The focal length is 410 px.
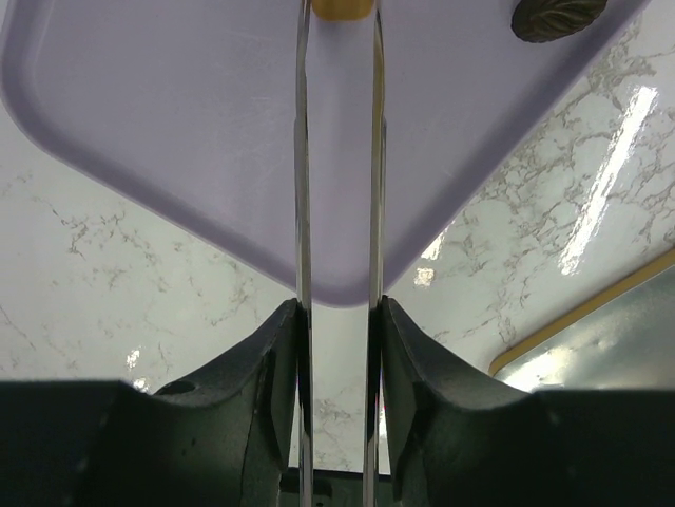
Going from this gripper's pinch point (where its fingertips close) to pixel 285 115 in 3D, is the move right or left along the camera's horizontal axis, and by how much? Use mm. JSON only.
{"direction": "left", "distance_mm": 27}

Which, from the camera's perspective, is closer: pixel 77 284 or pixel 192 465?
pixel 192 465

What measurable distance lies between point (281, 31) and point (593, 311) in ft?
0.818

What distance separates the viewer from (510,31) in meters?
0.188

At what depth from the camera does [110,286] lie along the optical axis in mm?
260

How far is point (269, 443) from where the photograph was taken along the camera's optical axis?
0.267 ft

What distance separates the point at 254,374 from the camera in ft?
0.264

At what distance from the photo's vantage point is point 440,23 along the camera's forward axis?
18.7cm

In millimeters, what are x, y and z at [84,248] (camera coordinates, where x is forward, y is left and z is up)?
(246, 155, 4)

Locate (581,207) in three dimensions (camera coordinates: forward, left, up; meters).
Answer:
(0.235, -0.136, 0.027)

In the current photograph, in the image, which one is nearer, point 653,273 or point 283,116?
point 283,116

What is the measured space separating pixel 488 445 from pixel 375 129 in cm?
18.8

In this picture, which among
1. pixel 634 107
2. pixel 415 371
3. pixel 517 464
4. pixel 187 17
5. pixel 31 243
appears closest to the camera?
pixel 517 464

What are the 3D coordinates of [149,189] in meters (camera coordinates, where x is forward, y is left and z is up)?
(0.224, 0.106, 0.036)

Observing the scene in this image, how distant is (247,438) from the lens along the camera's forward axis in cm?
6.3

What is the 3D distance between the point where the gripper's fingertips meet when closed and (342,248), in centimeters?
9.8

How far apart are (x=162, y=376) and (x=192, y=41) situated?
0.740 feet

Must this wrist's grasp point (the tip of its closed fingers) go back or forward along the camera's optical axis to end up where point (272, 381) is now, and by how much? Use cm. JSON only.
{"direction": "back", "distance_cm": 6.5}

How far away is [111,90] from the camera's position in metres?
0.200

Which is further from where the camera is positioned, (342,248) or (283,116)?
(342,248)

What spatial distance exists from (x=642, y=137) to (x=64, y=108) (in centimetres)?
29.7

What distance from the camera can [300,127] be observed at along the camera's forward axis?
0.210 meters

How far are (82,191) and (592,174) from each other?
0.926 ft

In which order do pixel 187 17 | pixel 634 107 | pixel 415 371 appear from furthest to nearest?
1. pixel 634 107
2. pixel 187 17
3. pixel 415 371

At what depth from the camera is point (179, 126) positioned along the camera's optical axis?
20.9cm

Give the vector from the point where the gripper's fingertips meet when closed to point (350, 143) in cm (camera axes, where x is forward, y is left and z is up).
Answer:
(6.5, -0.5, 7.6)

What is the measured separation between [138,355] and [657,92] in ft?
1.140
